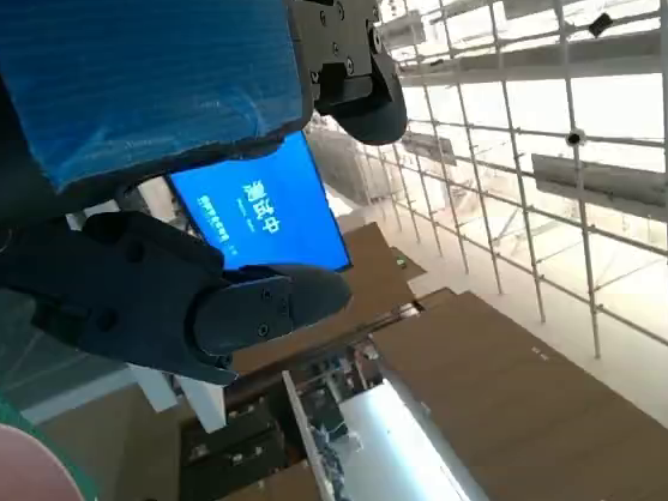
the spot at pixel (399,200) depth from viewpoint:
5.20 m
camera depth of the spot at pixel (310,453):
2.53 m
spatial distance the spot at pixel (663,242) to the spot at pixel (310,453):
2.29 m
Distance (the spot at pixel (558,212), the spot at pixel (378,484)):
2.20 m
